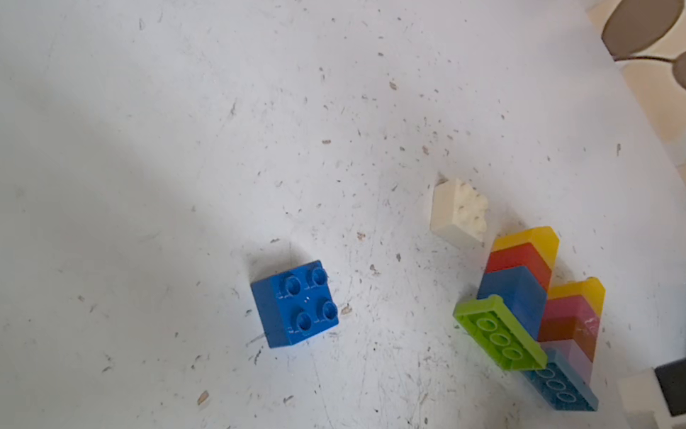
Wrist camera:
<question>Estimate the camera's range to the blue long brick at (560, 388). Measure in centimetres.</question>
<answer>Close to 35 cm.</answer>
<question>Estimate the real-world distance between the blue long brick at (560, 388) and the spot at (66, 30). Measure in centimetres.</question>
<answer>Roughly 36 cm in a straight line.</answer>
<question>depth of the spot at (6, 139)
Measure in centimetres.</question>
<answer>The depth is 17 cm.</answer>
